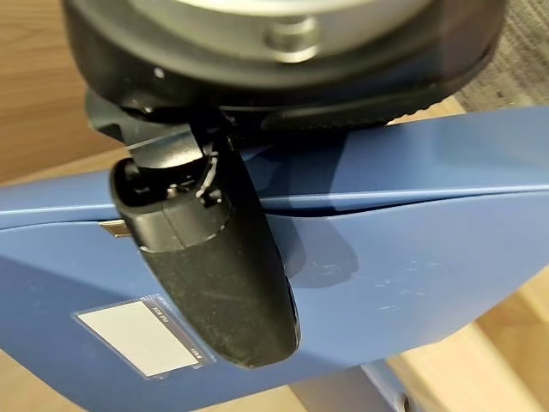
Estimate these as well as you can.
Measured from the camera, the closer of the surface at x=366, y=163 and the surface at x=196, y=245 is the surface at x=196, y=245.
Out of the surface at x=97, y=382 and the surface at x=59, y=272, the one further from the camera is the surface at x=97, y=382.
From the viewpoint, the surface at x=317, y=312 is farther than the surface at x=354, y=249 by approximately 3.7 centimeters.
